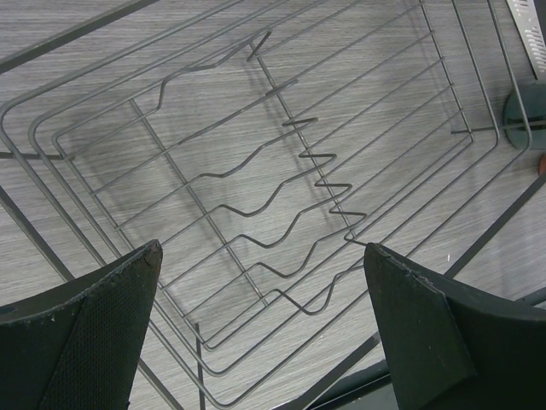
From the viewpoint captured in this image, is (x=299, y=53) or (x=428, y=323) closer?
(x=428, y=323)

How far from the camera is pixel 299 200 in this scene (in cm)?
32.9

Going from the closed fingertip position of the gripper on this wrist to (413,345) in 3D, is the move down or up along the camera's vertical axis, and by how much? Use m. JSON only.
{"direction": "down", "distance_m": 0.024}

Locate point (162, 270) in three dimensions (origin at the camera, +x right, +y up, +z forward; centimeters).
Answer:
(-9.5, -5.4, 28.6)

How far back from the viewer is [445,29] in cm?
38.1

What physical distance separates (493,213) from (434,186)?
4.53 inches

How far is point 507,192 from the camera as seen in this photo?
1.460ft

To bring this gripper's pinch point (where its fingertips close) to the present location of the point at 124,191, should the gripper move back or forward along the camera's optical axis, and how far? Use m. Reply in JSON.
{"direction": "forward", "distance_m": 0.120}

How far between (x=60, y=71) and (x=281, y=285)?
258 mm

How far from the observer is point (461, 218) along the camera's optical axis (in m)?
0.416

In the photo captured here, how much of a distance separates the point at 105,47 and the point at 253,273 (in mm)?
225

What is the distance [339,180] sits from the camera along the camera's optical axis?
1.130 feet

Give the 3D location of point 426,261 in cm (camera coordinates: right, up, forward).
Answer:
(18.3, -6.6, 40.0)

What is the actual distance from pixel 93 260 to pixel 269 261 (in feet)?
0.496

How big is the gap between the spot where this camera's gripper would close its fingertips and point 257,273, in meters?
0.176

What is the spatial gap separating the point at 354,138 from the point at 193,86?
16.8cm

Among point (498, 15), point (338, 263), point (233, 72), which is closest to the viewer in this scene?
point (233, 72)

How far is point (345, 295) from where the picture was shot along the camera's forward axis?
0.360m

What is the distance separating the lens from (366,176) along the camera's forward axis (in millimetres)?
357

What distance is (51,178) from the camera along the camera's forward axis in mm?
249

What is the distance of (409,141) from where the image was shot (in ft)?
1.231

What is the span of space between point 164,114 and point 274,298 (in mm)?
197

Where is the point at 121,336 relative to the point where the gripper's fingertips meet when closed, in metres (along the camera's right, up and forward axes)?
(-0.046, -0.023, -0.043)

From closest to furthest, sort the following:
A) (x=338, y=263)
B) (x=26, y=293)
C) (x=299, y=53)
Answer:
1. (x=26, y=293)
2. (x=299, y=53)
3. (x=338, y=263)

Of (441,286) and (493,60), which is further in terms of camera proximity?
(493,60)

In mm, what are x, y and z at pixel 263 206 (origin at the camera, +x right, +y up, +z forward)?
(-10, 1, 315)

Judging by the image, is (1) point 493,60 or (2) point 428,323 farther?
(1) point 493,60
